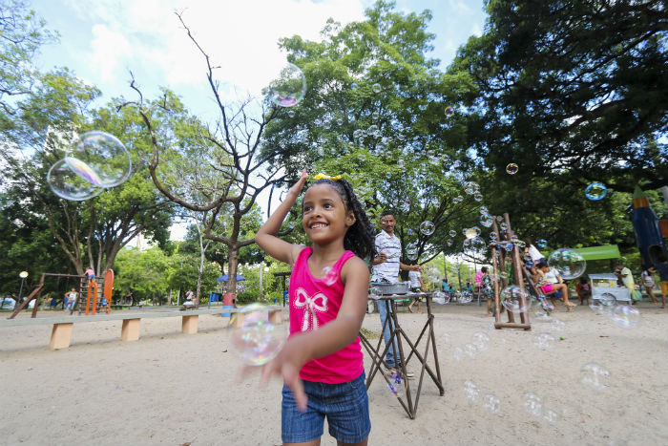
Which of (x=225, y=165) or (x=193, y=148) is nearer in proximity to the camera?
(x=225, y=165)

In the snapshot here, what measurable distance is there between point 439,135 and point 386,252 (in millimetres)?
12446

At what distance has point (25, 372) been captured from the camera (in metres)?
4.90

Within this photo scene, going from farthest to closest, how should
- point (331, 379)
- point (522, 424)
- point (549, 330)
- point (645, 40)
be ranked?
point (645, 40), point (549, 330), point (522, 424), point (331, 379)

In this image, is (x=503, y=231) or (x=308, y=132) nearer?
(x=503, y=231)

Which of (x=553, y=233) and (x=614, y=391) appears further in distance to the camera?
(x=553, y=233)

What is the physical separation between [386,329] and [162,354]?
15.3 feet

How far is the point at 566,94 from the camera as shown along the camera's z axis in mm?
11047

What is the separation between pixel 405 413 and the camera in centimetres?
315

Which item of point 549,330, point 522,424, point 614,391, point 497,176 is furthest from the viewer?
point 497,176

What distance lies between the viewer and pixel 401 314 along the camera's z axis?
534 inches

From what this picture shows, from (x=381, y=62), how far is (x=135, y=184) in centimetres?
1562

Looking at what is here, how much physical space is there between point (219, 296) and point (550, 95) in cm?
3013

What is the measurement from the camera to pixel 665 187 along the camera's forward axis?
4129mm

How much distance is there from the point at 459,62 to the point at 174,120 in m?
15.5

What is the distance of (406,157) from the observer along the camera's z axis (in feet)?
46.7

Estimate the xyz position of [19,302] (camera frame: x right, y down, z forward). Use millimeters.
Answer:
(-23294, 5868, 23172)

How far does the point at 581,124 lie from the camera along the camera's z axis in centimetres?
1173

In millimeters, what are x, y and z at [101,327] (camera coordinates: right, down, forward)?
(-8120, 3635, 10930)

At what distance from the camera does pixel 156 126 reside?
17.6m

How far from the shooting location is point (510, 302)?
6750mm

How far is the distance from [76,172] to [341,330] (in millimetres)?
5698

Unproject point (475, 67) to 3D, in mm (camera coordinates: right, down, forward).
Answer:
(6389, -7013, 14102)
